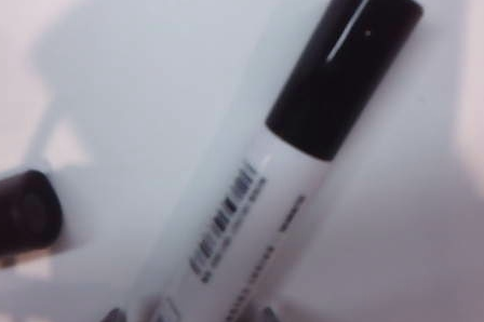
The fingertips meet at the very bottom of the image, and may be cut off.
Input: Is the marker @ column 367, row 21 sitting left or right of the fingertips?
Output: right
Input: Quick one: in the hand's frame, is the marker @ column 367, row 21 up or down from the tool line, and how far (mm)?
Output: up: 53
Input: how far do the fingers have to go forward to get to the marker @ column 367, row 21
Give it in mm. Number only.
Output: 14
